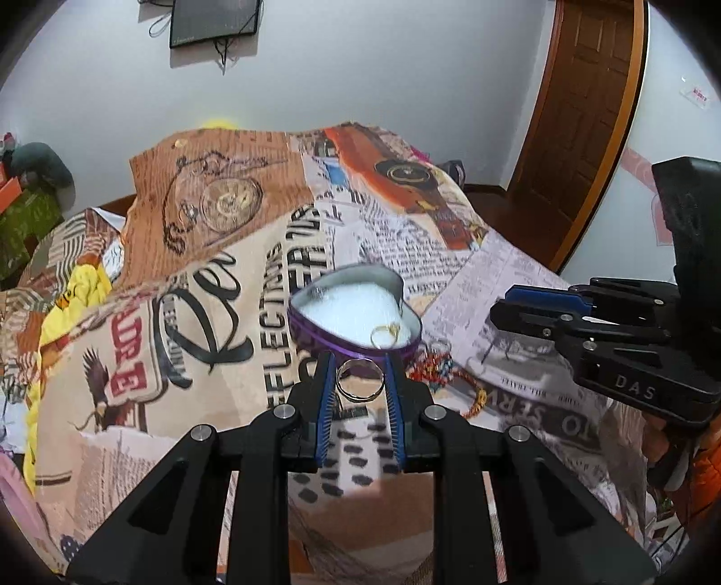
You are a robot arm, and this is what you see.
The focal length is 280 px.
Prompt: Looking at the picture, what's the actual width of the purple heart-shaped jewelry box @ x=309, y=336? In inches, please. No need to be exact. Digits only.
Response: 4

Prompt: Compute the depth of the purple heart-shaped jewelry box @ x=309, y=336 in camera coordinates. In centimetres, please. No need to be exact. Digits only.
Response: 20

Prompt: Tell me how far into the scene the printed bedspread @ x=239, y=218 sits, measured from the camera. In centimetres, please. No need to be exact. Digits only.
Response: 47

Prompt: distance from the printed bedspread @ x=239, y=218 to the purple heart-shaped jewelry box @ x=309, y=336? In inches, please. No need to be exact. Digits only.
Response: 15

